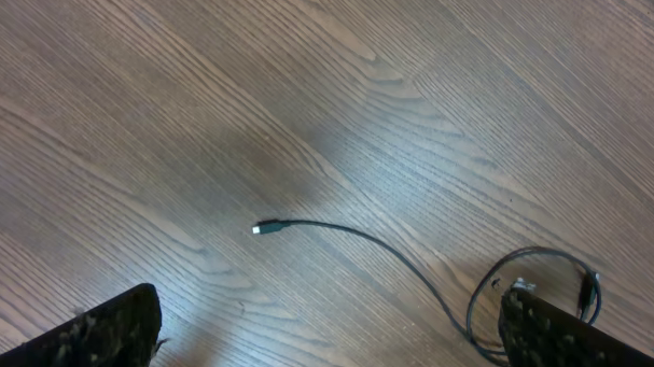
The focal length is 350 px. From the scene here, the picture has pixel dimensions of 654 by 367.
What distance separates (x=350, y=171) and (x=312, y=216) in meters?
0.065

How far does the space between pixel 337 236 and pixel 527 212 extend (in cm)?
22.4

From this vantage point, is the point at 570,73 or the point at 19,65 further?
the point at 570,73

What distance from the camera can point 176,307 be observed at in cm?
39.3

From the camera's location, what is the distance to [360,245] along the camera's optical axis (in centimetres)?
39.7

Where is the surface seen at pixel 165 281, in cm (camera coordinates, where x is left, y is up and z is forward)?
(17.8, -10.8, 38.9)

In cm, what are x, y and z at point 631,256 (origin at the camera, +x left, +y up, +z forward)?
(-37.2, -8.9, 41.7)

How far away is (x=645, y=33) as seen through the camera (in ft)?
1.282

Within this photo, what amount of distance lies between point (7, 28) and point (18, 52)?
2.4cm

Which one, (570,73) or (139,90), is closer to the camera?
(139,90)

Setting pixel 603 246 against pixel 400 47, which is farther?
pixel 603 246

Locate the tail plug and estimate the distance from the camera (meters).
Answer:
(263, 228), 0.389 meters

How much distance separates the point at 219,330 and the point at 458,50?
0.413 meters

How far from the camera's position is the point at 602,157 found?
0.403 m

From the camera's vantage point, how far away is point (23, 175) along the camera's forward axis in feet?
1.210

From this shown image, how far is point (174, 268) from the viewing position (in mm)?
388

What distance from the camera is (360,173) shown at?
0.389 metres

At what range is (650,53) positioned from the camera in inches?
15.48
